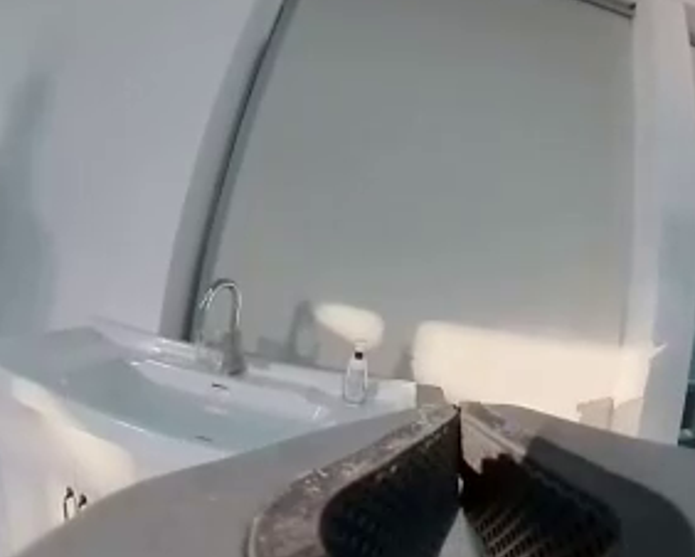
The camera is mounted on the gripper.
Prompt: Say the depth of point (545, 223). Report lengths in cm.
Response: 116.2 cm or so.

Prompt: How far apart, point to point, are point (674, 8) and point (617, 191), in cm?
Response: I'd say 99.3 cm.

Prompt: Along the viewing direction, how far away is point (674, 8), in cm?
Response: Roughly 97.4 cm from the viewpoint.

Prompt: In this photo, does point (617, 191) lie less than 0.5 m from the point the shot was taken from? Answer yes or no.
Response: No

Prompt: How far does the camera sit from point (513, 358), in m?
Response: Looks like 1.153 m.

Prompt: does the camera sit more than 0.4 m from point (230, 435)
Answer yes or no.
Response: Yes

